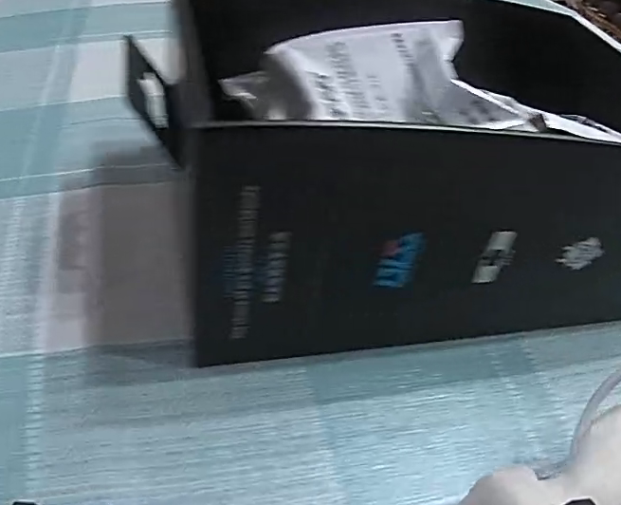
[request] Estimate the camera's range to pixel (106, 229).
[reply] About 192 millimetres from the camera.
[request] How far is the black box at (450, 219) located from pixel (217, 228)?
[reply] That's roughly 56 millimetres.
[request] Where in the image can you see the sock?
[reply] I don't see any sock in this image.
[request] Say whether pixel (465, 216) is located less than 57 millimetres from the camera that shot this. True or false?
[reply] false
